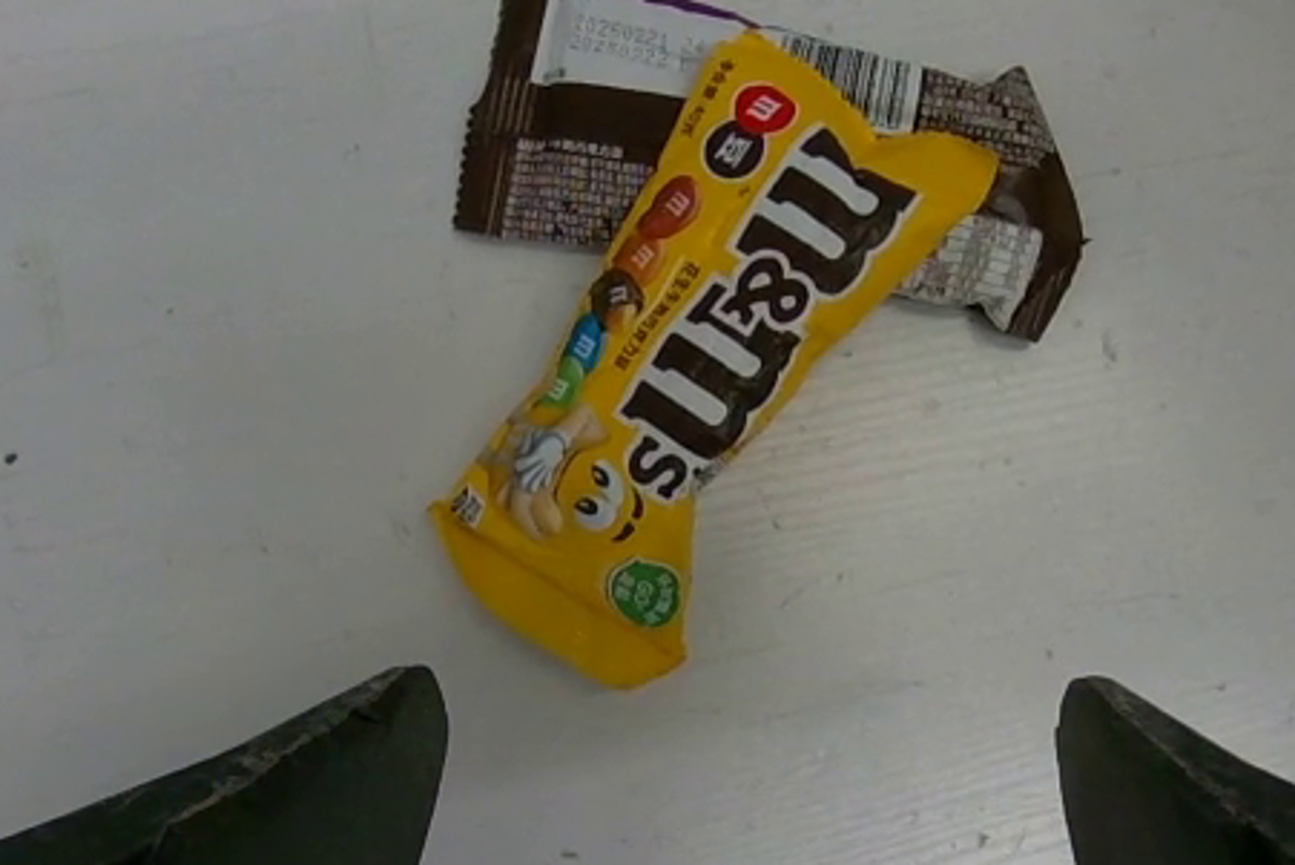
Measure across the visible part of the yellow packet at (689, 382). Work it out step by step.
Physical size ≈ 12.8 cm
Endpoints: (532, 640), (856, 110)
Size in the image = √((856 - 532)² + (640 - 110)²) = 621 px
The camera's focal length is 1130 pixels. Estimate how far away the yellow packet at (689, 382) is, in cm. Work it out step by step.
Depth = focal length · physical size / size in the image = 1130 · 12.8 / 621 = 23.3 cm
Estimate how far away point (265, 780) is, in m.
0.102
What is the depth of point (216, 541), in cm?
24.6
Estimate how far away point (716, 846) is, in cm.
25.7
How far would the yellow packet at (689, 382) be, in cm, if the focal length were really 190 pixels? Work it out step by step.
Depth = focal length · physical size / size in the image = 190 · 12.8 / 621 = 3.9 cm
